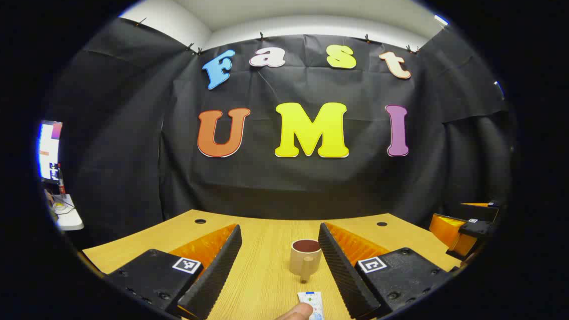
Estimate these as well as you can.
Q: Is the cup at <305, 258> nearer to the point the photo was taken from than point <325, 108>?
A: Yes.
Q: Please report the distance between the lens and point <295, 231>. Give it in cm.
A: 54.5 cm.
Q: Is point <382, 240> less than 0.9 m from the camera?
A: Yes.
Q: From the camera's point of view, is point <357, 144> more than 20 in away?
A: Yes.
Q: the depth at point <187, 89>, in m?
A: Around 0.728 m.
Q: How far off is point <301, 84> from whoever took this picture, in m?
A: I'd say 0.730 m.
